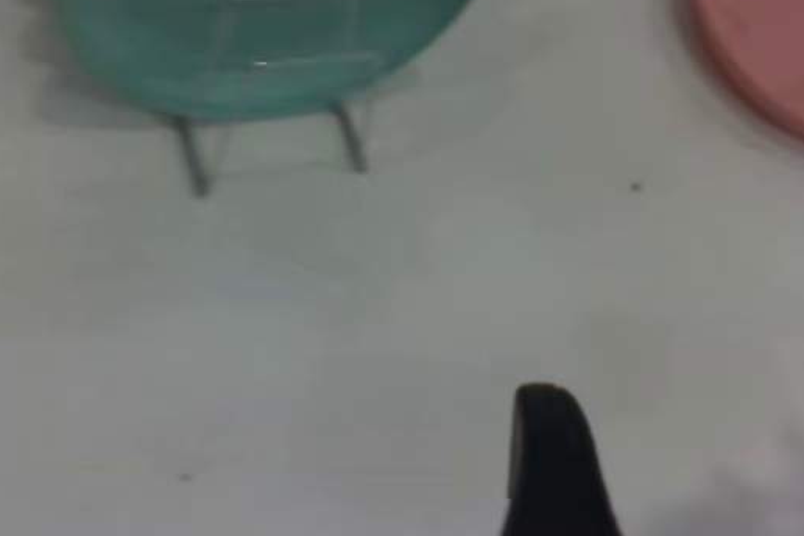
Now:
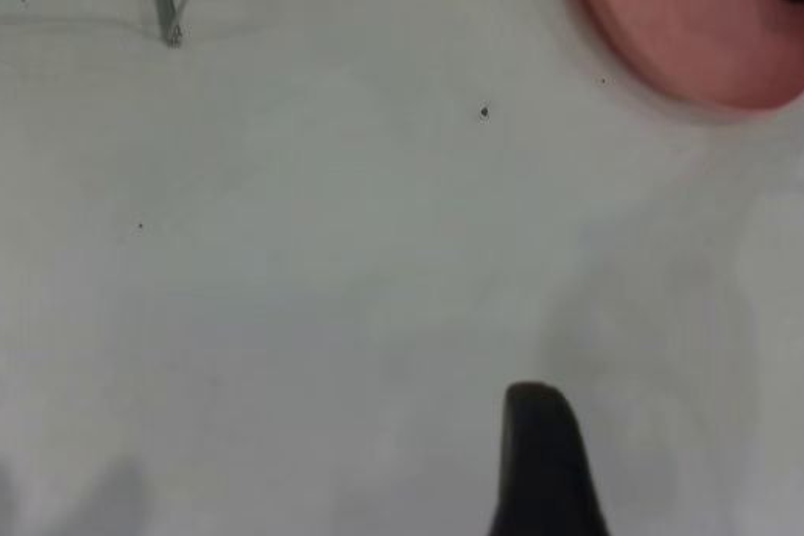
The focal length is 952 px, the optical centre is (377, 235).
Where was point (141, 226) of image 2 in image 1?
[355, 314]
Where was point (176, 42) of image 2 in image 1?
[364, 170]
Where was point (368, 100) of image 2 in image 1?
[525, 192]
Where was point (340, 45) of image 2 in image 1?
[494, 152]
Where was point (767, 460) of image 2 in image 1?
out of view
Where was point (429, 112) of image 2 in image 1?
[579, 195]
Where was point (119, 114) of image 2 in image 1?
[327, 230]
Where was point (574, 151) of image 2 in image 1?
[720, 211]
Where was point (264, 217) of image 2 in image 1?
[452, 296]
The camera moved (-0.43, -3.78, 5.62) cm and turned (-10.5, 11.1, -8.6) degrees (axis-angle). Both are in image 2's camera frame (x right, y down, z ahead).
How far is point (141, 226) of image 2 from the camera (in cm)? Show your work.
Same point in image 1: (355, 314)
Lens distortion: small
Corrected for the turn = (355, 314) rotated by (10.5, -11.1, 8.6) degrees = (169, 120)
Parallax in y = 120 − 226 = -106 px
Pixels from centre = 120 − 235 = -115 px
Depth = (focal length × move down − pixels from centre × move ahead) ÷ parallax = (952 × (-3.78) − (-115) × 5.62) ÷ (-106) = (-3598.56 − (-646.3)) ÷ (-106) = -2952.26 ÷ (-106) = 27.9 cm
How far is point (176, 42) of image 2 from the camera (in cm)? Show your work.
Same point in image 1: (364, 170)
Lens distortion: small
Corrected for the turn = (364, 170) rotated by (10.5, -11.1, 8.6) degrees = (198, -28)
Parallax in y = -28 − 42 = -70 px
Pixels from centre = -28 − 235 = -263 px
Depth = (focal length × move down − pixels from centre × move ahead) ÷ parallax = (952 × (-3.78) − (-263) × 5.62) ÷ (-70) = (-3598.56 − (-1478.06)) ÷ (-70) = -2120.5 ÷ (-70) = 30.3 cm
